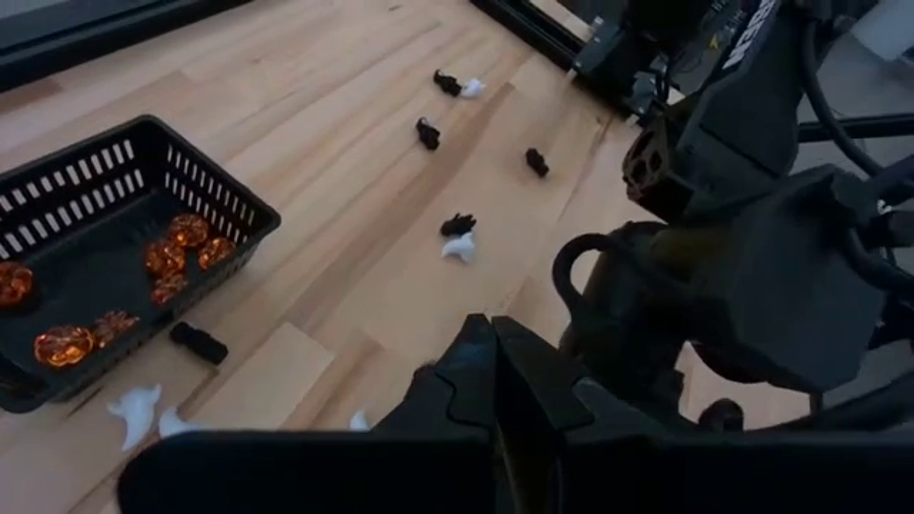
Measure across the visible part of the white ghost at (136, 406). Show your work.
Actual size ≈ 2.5 cm
Edges: (131, 389), (146, 432)
Size in the image = √((146 − 131)² + (432 − 389)²) = 46 px
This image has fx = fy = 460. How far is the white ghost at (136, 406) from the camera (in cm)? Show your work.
Depth = focal length × actual size / size in the image = 460 × 2.5 / 46 = 25.0 cm
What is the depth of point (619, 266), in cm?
23.2
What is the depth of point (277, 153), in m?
0.382
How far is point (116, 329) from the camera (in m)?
0.259
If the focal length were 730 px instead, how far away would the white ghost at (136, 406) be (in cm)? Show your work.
Depth = focal length × actual size / size in the image = 730 × 2.5 / 46 = 39.7 cm
